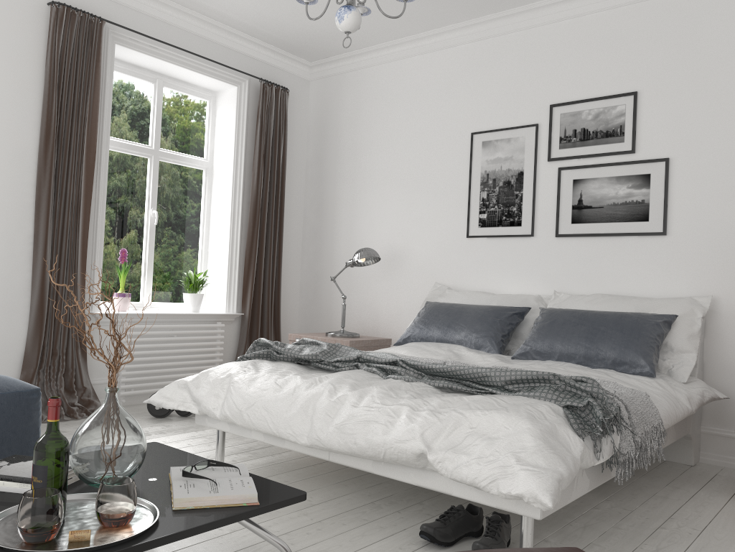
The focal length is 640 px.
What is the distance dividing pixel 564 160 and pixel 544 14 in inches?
42.6

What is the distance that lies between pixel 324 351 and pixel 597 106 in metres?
2.55

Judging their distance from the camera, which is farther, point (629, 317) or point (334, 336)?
point (334, 336)

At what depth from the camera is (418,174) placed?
5.22 metres

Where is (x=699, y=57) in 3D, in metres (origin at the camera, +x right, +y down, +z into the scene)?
(2.04, -1.34, 3.92)

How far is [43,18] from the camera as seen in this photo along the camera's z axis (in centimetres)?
416

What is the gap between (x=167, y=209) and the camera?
5315 millimetres

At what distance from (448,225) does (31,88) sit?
3.06 metres

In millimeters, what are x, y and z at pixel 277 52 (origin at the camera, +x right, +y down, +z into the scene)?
(-803, -1986, 5671)

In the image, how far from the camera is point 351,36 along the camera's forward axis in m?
5.29

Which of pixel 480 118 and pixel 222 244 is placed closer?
pixel 480 118

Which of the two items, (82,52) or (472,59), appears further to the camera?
(472,59)

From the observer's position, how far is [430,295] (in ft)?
15.8

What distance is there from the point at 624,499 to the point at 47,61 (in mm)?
4265

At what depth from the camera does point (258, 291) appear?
18.0 ft

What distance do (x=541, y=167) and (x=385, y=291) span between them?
1641mm

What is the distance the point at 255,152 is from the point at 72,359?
2253mm

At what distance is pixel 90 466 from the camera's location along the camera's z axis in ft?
5.81

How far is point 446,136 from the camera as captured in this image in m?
5.07

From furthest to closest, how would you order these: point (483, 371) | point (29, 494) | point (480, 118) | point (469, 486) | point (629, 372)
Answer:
1. point (480, 118)
2. point (629, 372)
3. point (483, 371)
4. point (469, 486)
5. point (29, 494)

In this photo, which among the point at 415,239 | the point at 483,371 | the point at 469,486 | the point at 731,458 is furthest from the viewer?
the point at 415,239

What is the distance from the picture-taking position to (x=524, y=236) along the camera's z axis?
181 inches

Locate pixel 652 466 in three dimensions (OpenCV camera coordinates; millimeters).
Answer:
(1633, 1086, 3643)
